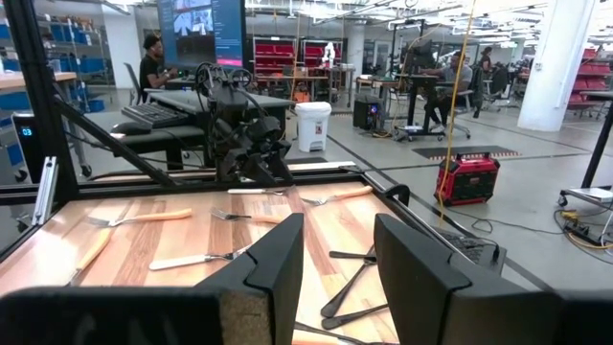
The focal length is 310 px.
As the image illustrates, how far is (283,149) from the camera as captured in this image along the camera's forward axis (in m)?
0.69

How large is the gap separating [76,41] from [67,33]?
5.69 inches

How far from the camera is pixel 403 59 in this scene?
473.9 cm

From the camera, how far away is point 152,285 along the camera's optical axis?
0.46 metres

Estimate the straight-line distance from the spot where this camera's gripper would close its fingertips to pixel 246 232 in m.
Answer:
0.53

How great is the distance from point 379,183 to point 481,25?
602.5 centimetres

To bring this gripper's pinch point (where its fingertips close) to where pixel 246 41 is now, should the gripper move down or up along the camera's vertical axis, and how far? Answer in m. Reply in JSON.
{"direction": "up", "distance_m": 0.505}

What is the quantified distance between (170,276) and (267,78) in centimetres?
504.8

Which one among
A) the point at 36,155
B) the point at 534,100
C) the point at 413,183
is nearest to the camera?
the point at 36,155

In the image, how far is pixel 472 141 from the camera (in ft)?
15.14

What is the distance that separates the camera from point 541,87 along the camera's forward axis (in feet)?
16.55

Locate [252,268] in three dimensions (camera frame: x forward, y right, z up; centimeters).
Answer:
(6.6, -1.2, -2.0)

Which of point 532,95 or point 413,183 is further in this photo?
point 532,95

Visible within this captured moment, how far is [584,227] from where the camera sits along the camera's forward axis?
232.0 centimetres

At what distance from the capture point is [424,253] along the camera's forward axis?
0.242 ft

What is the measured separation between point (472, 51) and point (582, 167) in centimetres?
290.0

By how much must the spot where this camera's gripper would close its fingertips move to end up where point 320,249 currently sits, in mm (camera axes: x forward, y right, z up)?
(450, 7, -117)

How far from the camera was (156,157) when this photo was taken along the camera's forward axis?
112.0cm

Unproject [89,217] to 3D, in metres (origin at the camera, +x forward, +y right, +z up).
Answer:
(0.643, -0.463, -0.090)

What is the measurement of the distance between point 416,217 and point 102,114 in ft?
4.49

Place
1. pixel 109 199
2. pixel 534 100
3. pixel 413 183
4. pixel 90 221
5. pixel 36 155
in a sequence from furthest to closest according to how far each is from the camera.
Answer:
pixel 534 100
pixel 413 183
pixel 36 155
pixel 109 199
pixel 90 221

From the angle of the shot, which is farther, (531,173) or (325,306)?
(531,173)

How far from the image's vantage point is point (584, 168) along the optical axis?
12.046 feet

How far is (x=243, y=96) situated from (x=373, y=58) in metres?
5.48

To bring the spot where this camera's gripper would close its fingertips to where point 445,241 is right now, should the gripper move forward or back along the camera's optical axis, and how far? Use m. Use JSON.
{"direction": "forward", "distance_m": 0.459}

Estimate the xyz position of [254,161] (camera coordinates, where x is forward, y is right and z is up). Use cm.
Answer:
(61.9, -11.2, 2.5)

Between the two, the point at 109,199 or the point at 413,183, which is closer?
the point at 109,199
